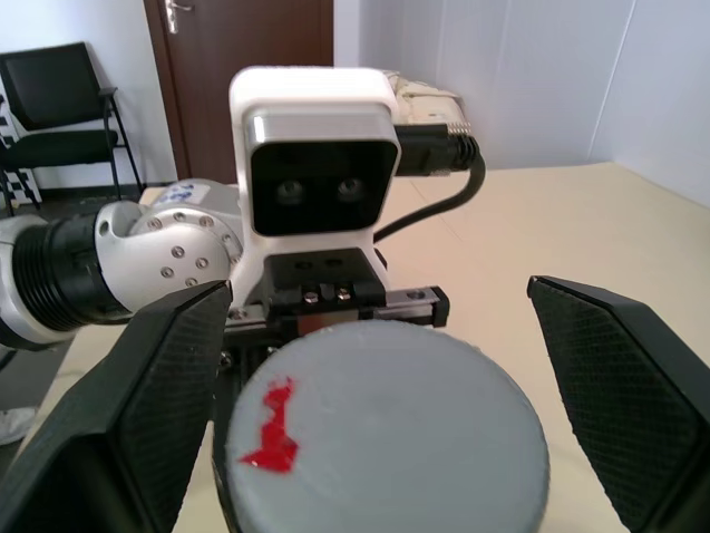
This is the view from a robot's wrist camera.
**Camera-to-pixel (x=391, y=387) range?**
7.4 cm

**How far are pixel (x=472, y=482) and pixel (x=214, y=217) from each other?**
17.2 cm

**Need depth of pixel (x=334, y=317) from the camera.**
13.7 cm

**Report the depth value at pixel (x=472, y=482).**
6.4 cm

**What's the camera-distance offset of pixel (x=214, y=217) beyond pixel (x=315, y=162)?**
8.2 cm

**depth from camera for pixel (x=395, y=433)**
6.8 cm

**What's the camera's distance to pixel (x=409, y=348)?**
8.2 cm

